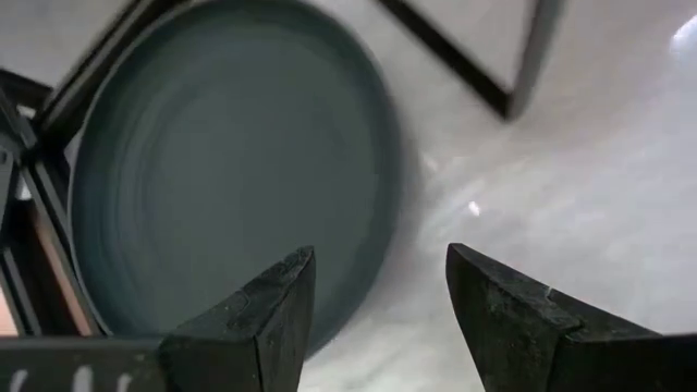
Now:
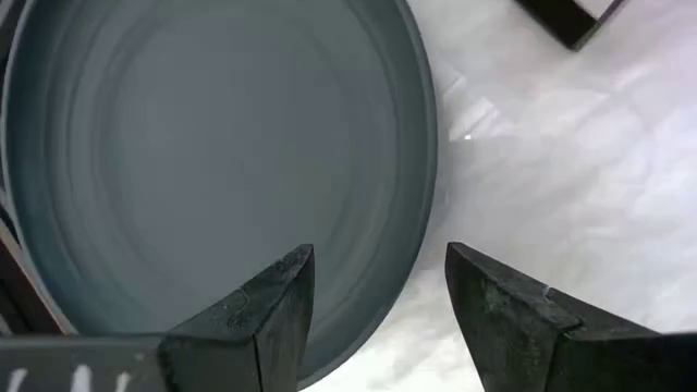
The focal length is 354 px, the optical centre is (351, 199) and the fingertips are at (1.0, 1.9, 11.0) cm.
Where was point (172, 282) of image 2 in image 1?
[181, 287]
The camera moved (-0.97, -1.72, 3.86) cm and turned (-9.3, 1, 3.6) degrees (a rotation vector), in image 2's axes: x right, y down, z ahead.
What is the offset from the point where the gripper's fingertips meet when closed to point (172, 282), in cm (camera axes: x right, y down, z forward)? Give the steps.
Match in image 1: (181, 287)
Lens distortion: small
Without the rotation = (181, 287) rotated by (9.3, -1, -3.6) degrees = (182, 239)
Shift in y = 239 - 282 = -43 px
Pixels from centre = 239 - 199 = 40 px
Depth = (focal length * move down - pixels from centre * move ahead) / shift = (354 * (-1.72) - 40 * 3.86) / (-43) = (-608.88 - 154.4) / (-43) = -763.28 / (-43) = 17.8 cm
Right of the camera = (x - centre x) * depth / focal length = (172 - 351) * 17.8 / 354 = -9.0 cm
Down from the camera = (y - centre y) * depth / focal length = (282 - 199) * 17.8 / 354 = 4.2 cm
Offset = (right, down, depth) - fingertips = (-9.0, 4.2, 17.8) - (1.0, 1.9, 11.0) = (-10.0, 2.3, 6.8) cm
Would closing now pinch that exact spot? no
